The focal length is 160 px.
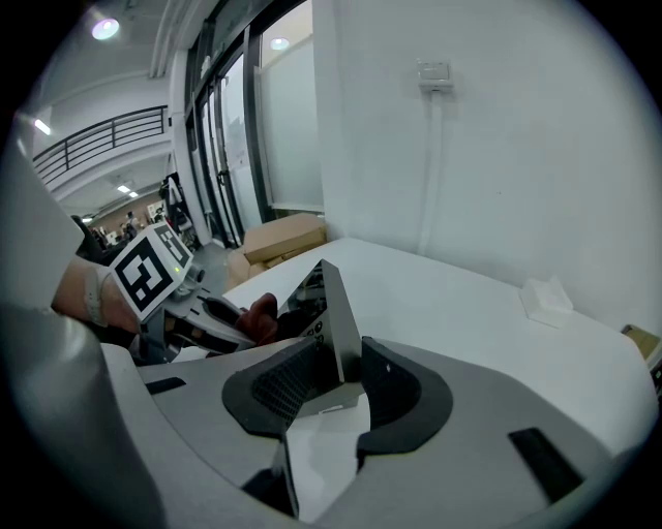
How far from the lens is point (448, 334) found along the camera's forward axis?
216 mm

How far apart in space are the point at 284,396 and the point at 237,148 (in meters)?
1.81

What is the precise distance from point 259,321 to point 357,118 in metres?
0.57

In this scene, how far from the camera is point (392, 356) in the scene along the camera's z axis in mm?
71

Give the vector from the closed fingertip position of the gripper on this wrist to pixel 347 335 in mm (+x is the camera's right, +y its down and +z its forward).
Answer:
(15, 4, 7)

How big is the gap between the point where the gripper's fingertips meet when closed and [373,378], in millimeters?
44

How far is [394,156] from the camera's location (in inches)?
14.84

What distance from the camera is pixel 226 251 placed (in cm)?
226.3

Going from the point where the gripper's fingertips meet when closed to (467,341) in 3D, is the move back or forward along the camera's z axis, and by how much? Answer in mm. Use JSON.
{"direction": "forward", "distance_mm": 90}

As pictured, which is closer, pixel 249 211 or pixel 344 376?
pixel 344 376

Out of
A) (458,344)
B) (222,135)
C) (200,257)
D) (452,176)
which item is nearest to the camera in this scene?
(458,344)

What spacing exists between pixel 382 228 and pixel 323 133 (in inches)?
14.90

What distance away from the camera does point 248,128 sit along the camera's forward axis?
0.91 metres

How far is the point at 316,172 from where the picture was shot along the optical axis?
0.90 m

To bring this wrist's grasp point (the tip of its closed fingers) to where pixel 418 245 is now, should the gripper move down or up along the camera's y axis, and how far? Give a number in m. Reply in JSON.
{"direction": "up", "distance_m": 0.102}

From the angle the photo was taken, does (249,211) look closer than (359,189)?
No

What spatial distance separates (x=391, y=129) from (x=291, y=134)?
2.792 ft

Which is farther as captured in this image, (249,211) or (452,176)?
(249,211)

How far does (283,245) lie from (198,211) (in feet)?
10.66

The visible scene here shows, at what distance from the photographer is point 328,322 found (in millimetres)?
116

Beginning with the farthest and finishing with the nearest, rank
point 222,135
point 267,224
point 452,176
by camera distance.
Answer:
point 222,135, point 267,224, point 452,176

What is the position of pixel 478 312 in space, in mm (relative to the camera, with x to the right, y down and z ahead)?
(278, 101, 236)

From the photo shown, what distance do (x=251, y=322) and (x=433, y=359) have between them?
0.624 feet

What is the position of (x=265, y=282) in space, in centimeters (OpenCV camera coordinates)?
(-17.6, 5.3, 36.6)

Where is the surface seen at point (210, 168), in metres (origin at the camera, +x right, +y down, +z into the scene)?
(-1.686, -1.240, 1.578)

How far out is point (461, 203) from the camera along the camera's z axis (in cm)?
32.8

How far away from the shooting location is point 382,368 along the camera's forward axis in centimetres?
7.4
